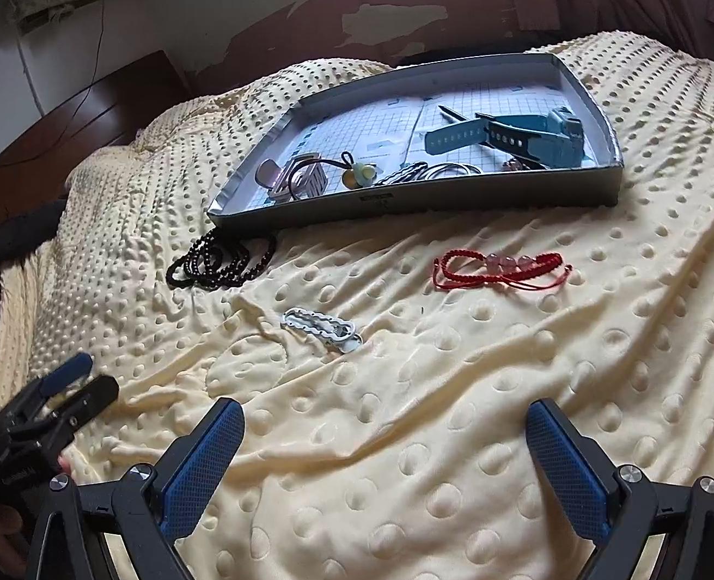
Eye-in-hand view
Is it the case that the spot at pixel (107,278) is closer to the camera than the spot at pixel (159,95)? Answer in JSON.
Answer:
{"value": true}
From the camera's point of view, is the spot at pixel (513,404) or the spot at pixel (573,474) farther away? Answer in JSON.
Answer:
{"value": "spot at pixel (513,404)"}
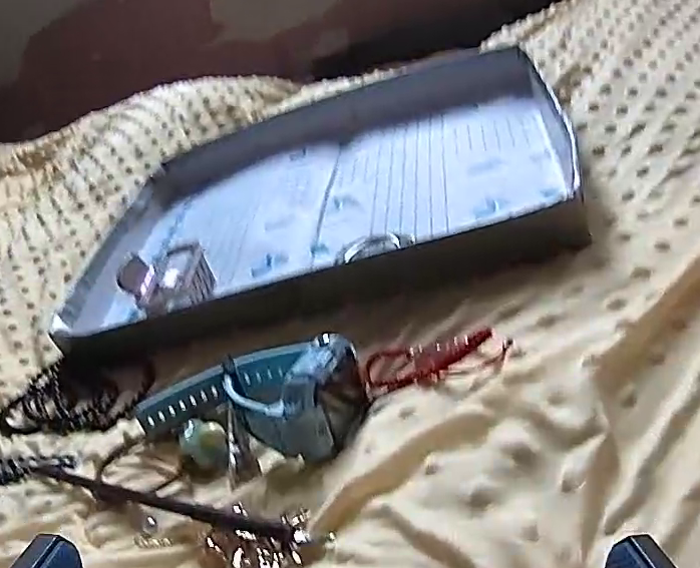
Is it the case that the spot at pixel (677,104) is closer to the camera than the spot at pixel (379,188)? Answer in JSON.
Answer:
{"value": true}
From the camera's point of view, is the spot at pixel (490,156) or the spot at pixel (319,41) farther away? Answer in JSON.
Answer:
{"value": "spot at pixel (319,41)"}
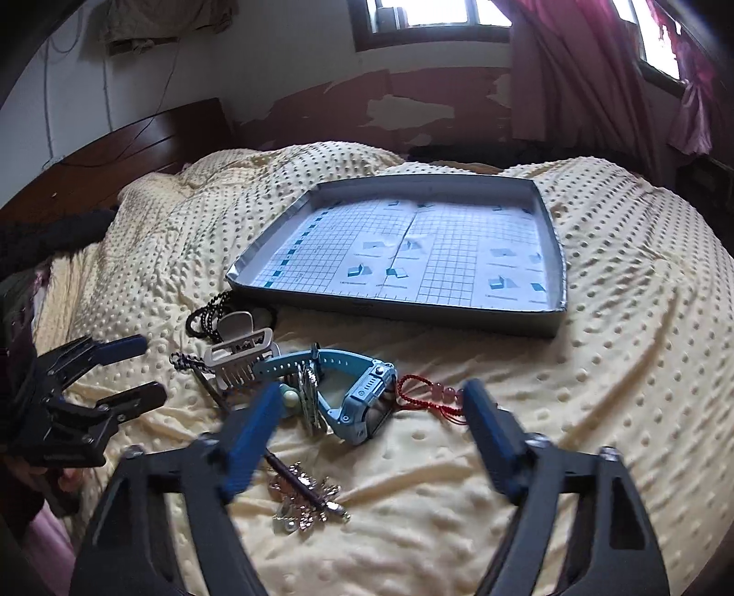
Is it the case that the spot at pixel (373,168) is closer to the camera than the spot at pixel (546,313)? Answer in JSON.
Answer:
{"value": false}
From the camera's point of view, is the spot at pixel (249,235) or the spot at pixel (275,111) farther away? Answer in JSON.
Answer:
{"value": "spot at pixel (275,111)"}
